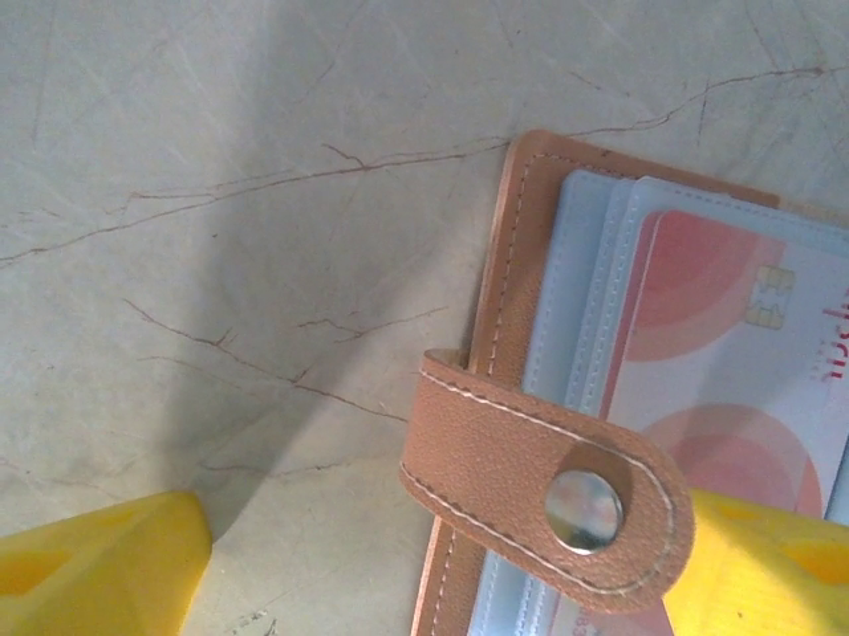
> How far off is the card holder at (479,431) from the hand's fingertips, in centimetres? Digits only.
2.7
